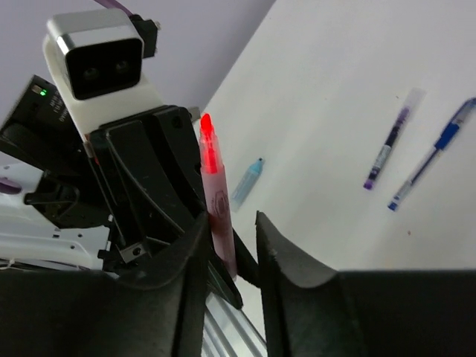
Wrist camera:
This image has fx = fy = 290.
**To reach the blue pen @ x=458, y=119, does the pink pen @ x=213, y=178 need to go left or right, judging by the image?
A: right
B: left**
A

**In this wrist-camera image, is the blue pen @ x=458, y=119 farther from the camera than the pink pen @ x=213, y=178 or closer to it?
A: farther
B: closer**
A

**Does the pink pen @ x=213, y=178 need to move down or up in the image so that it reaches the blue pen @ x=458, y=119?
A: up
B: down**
A

